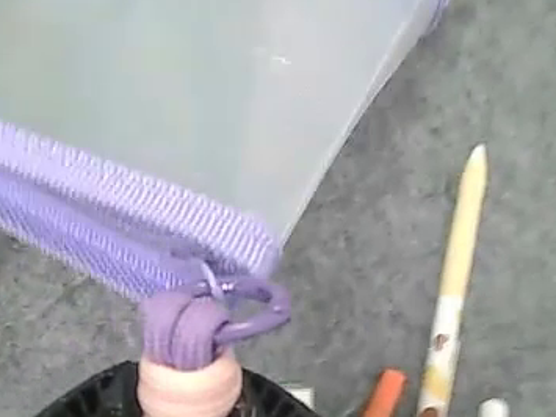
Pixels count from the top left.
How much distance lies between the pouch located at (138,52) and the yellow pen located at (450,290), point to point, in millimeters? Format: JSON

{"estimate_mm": 169}

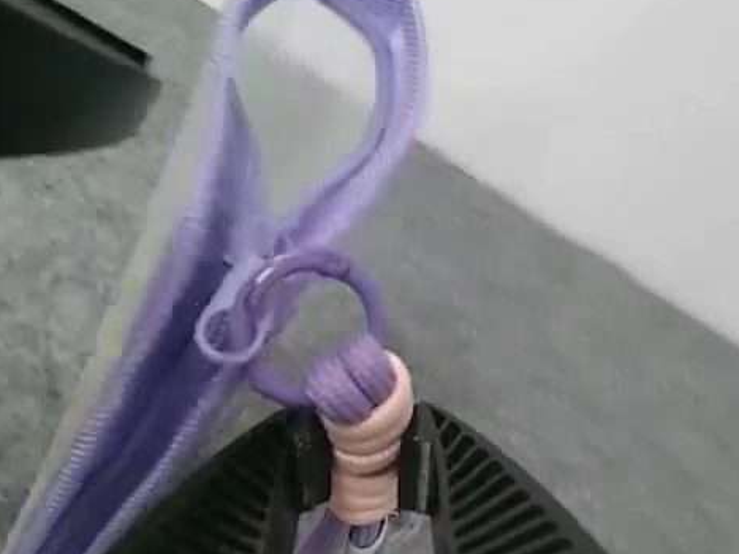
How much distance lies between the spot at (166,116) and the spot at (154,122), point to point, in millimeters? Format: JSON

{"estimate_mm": 12}

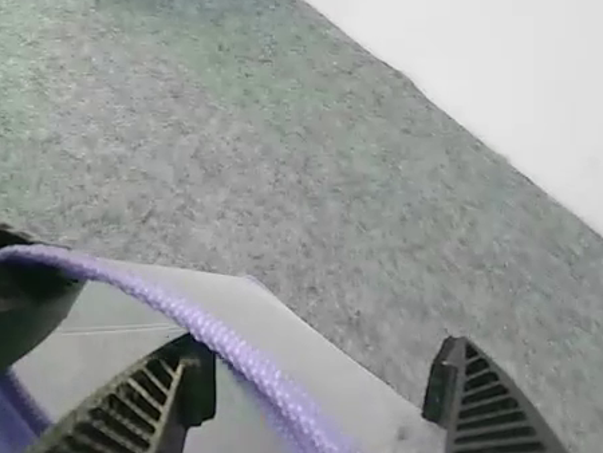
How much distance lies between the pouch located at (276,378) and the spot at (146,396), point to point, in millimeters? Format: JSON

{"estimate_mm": 24}

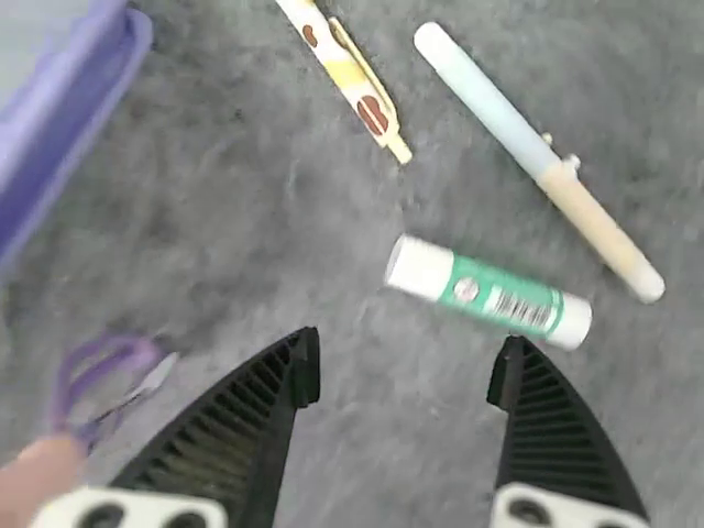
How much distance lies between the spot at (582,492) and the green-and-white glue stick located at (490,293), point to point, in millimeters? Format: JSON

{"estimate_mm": 126}

